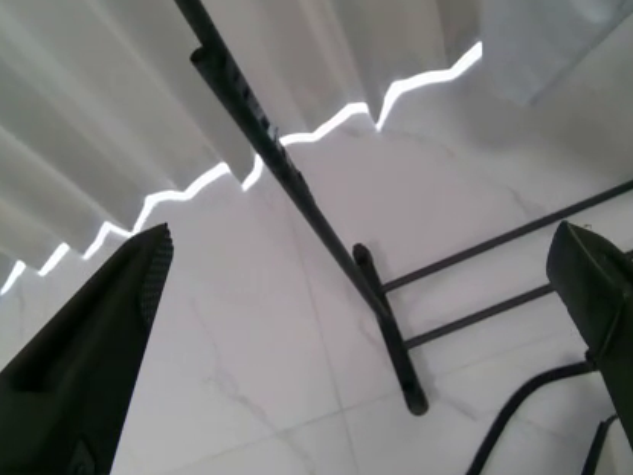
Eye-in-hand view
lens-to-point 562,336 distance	0.939 m
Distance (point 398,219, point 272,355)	0.441 m
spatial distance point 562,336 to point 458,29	0.809 m
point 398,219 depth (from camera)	1.201 m
